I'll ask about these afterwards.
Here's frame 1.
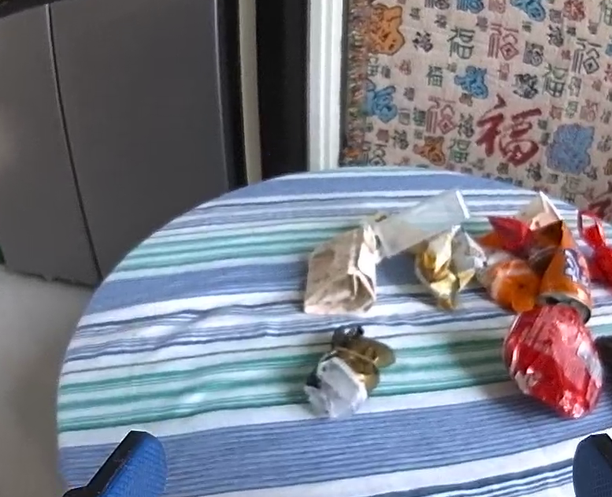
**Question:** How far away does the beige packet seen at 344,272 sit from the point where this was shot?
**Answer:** About 38.0 cm.

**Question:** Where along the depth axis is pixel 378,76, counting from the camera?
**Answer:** About 76.4 cm.

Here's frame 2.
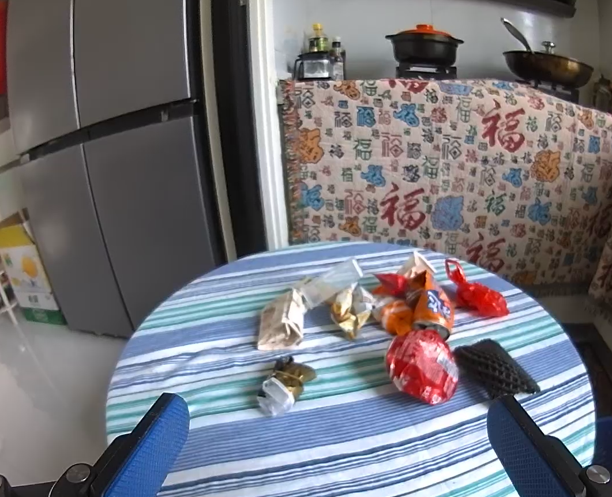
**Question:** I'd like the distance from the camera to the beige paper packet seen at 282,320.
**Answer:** About 42.1 cm.

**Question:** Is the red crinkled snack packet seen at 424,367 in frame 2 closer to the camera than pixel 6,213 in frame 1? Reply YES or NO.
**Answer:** YES.

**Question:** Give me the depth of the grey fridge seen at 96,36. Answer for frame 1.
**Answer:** About 79.6 cm.

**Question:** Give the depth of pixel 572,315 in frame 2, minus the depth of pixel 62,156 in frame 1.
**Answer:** -18.9 cm.

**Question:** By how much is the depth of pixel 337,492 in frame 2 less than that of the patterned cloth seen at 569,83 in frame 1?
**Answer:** 42.2 cm.

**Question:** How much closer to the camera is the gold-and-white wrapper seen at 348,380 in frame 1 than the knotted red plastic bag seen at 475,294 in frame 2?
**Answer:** 17.0 cm.

